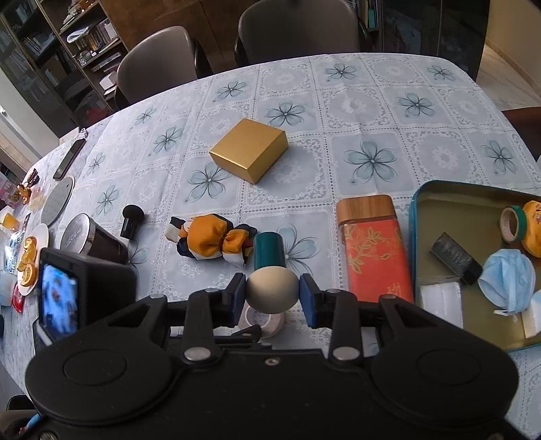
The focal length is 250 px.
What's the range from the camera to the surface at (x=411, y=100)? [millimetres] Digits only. 394
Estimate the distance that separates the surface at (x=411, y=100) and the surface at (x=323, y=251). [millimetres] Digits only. 352
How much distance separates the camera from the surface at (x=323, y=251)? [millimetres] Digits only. 301
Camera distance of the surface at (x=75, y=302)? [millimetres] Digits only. 93
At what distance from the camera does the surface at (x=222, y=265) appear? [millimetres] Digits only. 323
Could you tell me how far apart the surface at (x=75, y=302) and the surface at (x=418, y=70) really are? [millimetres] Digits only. 679
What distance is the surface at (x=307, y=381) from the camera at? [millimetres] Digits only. 48
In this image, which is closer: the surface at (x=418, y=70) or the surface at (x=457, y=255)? surface at (x=457, y=255)
